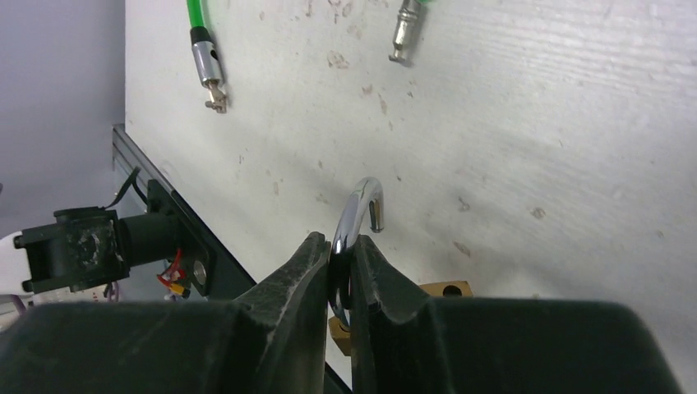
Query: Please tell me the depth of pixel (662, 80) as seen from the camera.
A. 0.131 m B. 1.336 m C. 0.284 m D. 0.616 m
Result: A.
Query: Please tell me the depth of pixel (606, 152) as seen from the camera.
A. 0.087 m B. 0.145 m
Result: B.
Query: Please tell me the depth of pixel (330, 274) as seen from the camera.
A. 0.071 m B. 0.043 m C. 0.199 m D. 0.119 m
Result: D.
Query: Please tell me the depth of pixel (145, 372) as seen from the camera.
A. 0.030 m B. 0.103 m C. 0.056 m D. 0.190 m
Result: A.
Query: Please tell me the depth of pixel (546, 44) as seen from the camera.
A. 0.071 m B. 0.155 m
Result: B.
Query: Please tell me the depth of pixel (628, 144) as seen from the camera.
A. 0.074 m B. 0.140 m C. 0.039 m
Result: B.
